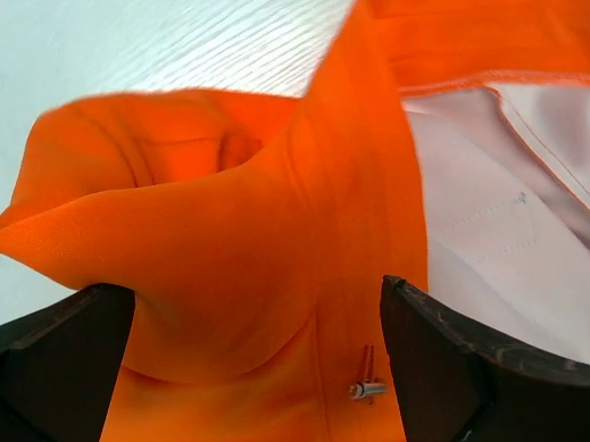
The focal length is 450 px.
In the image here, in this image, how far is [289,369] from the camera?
0.223 meters

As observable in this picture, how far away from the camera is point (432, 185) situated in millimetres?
266

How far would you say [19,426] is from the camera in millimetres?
80

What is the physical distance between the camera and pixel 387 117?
0.784 feet

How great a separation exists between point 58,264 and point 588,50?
306mm

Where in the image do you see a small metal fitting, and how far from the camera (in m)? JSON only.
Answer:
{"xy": [367, 389], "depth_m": 0.235}

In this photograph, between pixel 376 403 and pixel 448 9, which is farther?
pixel 448 9

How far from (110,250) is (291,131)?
0.132 meters

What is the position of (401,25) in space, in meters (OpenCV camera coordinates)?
(0.066, -0.120, 0.281)

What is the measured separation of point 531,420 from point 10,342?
9.2 centimetres

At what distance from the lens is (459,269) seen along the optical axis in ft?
0.862

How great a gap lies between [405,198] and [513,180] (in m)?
0.075

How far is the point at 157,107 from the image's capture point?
25.3 centimetres

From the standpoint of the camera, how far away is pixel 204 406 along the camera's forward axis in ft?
0.687

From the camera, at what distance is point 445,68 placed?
0.284 m

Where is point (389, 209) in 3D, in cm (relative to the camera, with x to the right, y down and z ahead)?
(4.9, -0.6, 23.4)

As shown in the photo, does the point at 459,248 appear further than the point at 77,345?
Yes

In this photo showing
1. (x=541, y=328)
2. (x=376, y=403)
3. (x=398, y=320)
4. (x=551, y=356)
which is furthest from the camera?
(x=541, y=328)
